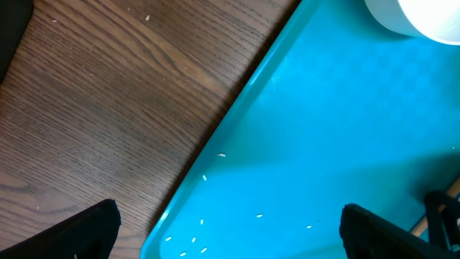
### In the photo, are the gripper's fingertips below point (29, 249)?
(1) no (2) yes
(1) no

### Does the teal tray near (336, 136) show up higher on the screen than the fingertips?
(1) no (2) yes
(2) yes

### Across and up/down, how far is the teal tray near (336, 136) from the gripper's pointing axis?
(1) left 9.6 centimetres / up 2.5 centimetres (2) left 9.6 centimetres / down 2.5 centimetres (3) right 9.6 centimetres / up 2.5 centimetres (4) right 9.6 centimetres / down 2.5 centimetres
(4) right 9.6 centimetres / down 2.5 centimetres

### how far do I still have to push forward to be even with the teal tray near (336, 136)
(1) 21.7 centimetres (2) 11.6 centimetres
(2) 11.6 centimetres

